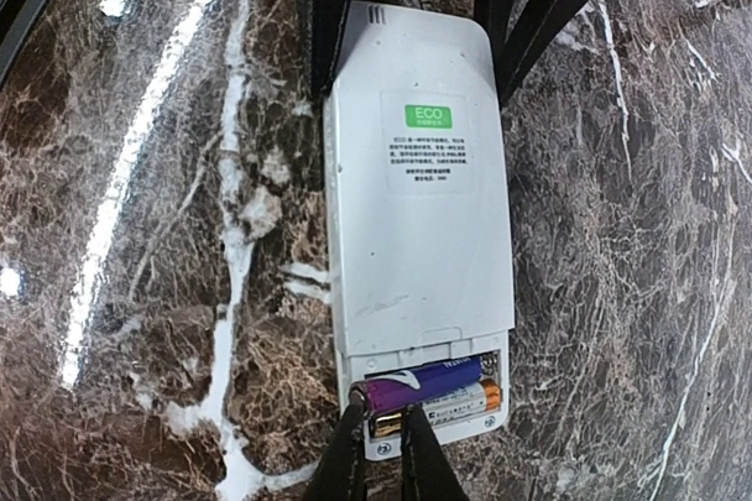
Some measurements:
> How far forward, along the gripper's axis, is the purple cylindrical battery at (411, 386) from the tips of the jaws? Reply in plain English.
Counting only the direction the gripper points, the purple cylindrical battery at (411, 386) is ahead of the jaw tips by 1.3 cm.
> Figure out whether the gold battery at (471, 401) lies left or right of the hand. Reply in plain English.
For alignment with the gold battery at (471, 401), the direction of travel is right.
